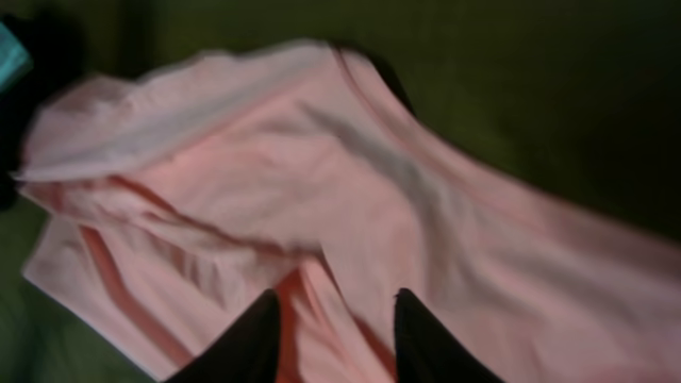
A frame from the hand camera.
The separation between the fingertips and the garment at pixel (x=235, y=177) measures 222 millimetres.
